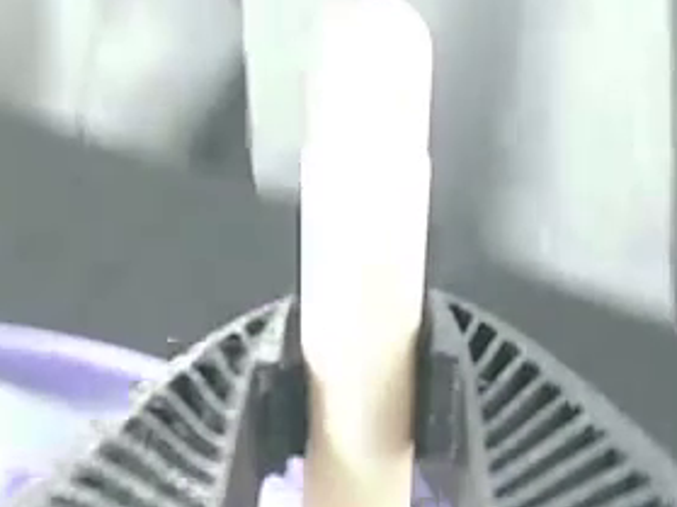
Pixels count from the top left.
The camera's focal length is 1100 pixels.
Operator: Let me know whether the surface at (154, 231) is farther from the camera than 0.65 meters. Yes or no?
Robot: no
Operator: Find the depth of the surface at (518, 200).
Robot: 0.657 meters
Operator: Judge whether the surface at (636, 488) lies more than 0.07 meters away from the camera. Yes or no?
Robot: yes
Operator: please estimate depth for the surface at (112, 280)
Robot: 0.489 meters
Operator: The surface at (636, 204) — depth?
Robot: 0.611 meters
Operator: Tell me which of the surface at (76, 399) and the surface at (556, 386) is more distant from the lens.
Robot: the surface at (76, 399)
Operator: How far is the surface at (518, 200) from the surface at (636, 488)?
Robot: 0.568 meters
